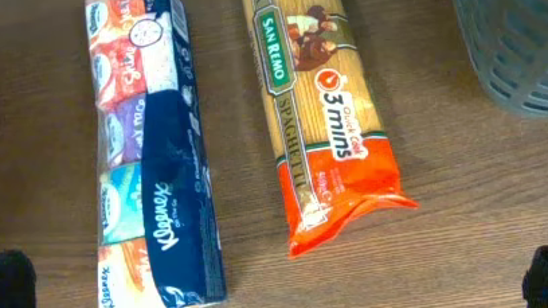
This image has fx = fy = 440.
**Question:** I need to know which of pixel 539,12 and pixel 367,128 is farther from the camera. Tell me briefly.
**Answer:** Pixel 367,128 is more distant.

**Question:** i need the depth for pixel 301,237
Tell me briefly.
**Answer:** The camera is 30.6 centimetres from pixel 301,237.

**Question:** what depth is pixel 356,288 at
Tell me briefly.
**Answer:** 31.5 centimetres, roughly.

